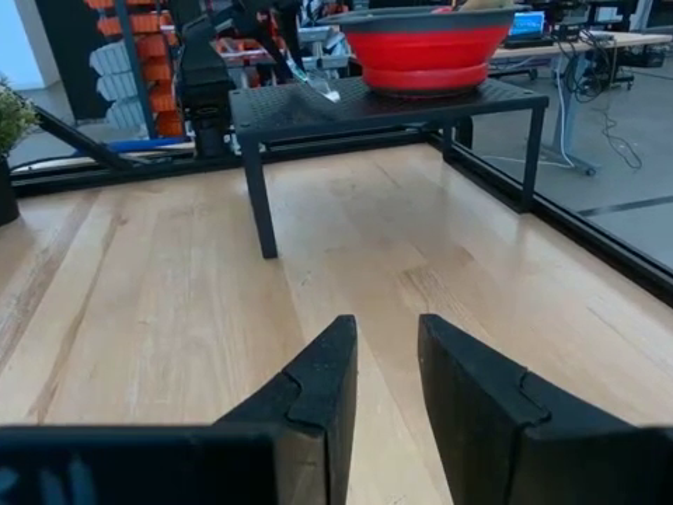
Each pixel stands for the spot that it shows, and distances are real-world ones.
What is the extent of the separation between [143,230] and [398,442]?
41.7 cm

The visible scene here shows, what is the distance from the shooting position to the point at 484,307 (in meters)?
0.386

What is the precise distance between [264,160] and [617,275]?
53.4 centimetres

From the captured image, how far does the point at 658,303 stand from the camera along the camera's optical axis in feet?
1.235

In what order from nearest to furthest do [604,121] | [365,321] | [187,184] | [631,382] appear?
1. [631,382]
2. [365,321]
3. [187,184]
4. [604,121]

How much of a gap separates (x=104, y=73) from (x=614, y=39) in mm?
2802

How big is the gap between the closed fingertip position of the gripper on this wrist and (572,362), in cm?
27.5

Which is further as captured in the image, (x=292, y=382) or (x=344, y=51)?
(x=344, y=51)

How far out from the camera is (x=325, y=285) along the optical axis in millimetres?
430

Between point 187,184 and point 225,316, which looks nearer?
point 225,316

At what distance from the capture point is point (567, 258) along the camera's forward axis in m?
0.446

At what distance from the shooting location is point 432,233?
1.668ft

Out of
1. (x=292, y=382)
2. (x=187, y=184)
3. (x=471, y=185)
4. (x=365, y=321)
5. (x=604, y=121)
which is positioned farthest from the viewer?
(x=604, y=121)

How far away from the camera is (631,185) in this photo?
2538 millimetres

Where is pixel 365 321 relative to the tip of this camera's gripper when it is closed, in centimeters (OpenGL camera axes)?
(1.2, -3.9, -27.2)

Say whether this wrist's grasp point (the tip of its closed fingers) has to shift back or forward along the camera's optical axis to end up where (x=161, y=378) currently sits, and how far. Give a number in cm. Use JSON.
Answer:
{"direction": "forward", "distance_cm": 22.9}

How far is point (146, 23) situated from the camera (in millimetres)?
2370

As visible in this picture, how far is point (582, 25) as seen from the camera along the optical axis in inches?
104.02

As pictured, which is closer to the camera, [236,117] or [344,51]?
[236,117]

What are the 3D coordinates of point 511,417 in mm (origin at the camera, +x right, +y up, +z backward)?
(23, -22, -60)

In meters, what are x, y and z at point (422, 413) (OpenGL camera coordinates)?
(0.056, -0.105, -0.295)

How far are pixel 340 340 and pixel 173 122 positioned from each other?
2.812 meters

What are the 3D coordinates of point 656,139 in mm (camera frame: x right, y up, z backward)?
(2283, 805, -3185)

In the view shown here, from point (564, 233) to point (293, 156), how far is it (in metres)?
0.439

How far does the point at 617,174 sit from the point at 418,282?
9.255 ft

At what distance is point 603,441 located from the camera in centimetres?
4.1

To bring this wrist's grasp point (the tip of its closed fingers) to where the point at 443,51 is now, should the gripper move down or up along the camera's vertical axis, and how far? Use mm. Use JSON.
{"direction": "up", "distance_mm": 213}
